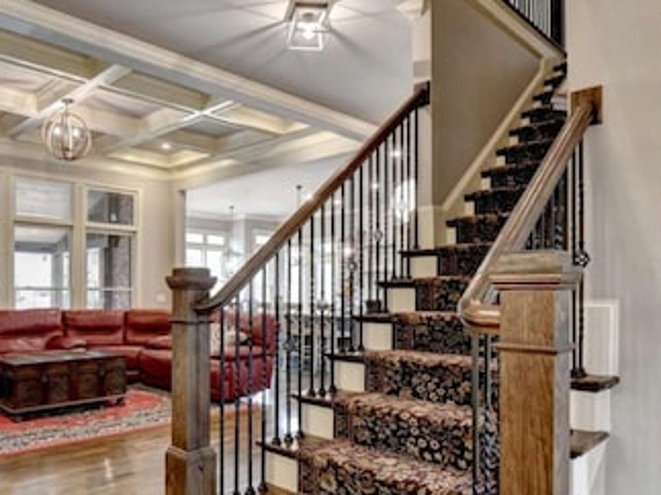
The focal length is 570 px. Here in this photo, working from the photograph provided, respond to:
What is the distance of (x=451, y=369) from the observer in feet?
8.24

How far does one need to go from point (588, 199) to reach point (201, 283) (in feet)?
5.25

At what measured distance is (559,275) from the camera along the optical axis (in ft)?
4.53

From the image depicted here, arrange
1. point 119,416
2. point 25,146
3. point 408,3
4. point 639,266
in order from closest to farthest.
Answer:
point 639,266, point 408,3, point 119,416, point 25,146

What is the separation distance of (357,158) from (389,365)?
3.84ft

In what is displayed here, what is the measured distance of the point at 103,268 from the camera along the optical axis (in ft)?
28.8

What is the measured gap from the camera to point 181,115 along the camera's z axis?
22.3 ft

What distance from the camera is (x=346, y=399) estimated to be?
2574 millimetres

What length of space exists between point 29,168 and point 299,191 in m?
4.62

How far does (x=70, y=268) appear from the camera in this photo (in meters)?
8.17

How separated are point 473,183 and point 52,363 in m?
4.04

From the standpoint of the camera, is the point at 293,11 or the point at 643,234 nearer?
the point at 643,234

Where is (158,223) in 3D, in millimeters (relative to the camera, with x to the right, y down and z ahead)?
(-2872, -370, 9307)

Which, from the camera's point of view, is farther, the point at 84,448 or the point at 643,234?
the point at 84,448

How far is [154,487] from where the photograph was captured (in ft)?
11.2

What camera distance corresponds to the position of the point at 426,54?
3857 millimetres

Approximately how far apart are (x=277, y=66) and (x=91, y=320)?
4604 millimetres

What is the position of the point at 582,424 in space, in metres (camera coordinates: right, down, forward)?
(0.97, 0.70, 2.32)

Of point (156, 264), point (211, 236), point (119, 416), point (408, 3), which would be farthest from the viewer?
point (211, 236)

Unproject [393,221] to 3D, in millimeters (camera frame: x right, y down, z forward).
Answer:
(402, -155, 3968)

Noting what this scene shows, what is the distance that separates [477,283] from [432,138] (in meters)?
2.28

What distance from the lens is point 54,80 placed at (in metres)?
5.99
